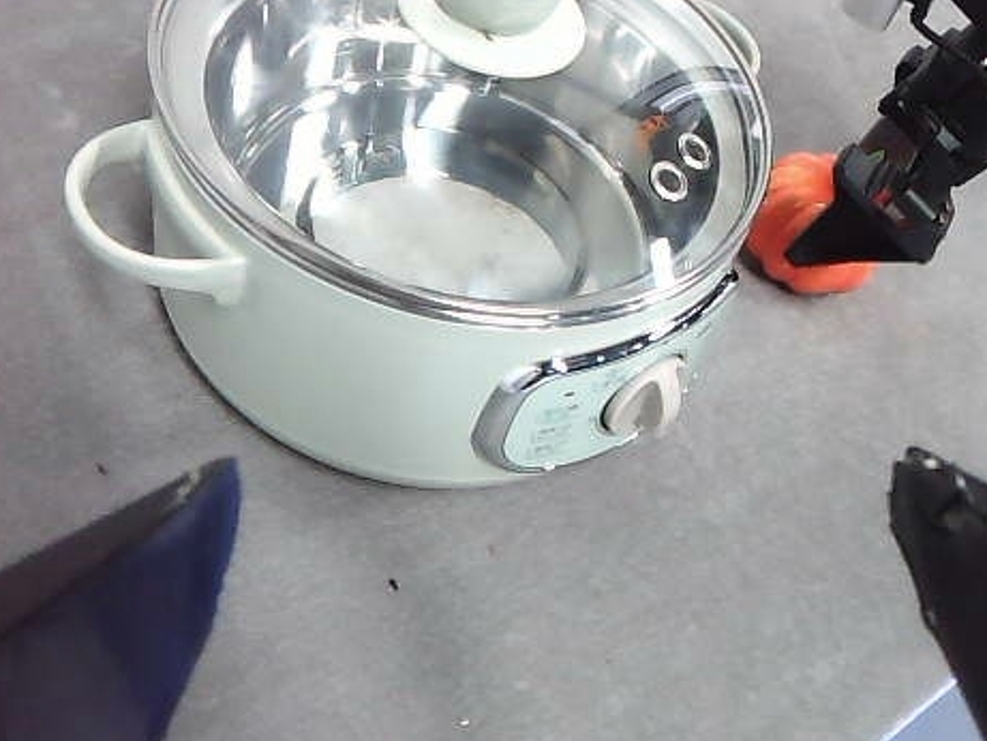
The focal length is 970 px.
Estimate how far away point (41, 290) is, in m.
0.438
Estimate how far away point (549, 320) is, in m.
0.322
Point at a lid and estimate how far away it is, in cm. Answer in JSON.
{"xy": [461, 110], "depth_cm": 49.6}
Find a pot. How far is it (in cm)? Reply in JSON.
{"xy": [452, 153], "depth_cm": 51.0}
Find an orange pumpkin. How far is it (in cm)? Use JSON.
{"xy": [799, 195], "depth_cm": 51.5}
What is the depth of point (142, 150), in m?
0.349
